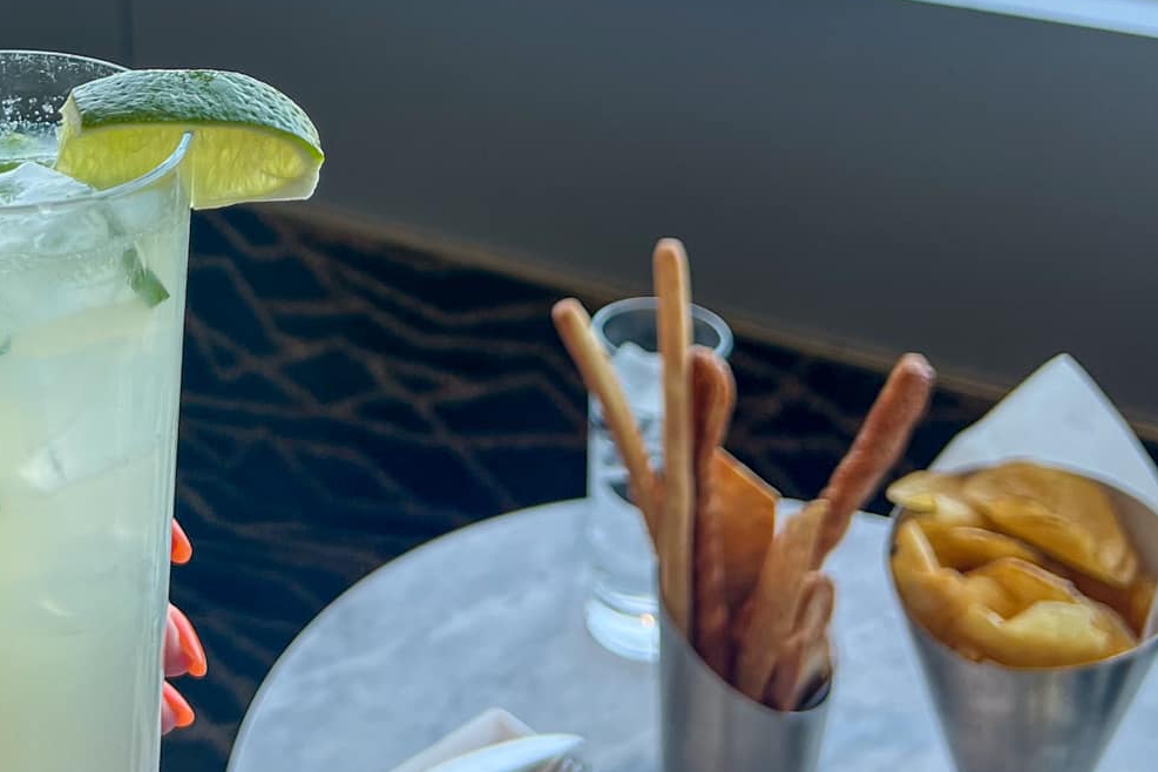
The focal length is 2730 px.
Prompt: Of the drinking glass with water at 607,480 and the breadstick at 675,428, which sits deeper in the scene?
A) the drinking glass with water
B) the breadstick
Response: A)

